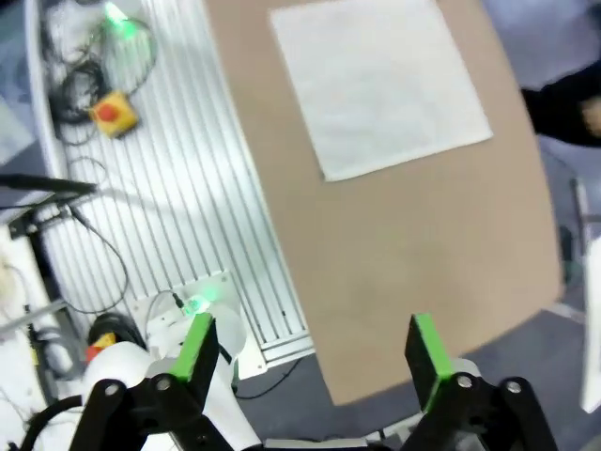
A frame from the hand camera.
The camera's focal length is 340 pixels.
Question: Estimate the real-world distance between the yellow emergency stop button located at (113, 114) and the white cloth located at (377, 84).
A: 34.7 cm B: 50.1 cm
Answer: B

